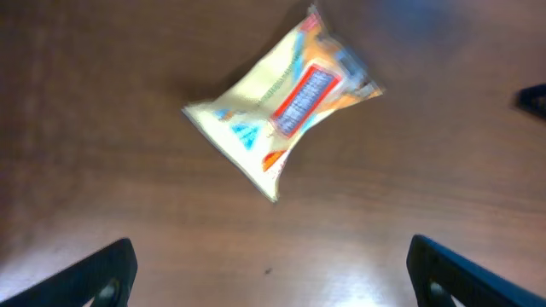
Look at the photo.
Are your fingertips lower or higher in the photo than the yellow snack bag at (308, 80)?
Lower
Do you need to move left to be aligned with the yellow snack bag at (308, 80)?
Nope
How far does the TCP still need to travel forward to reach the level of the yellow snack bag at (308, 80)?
~237 millimetres
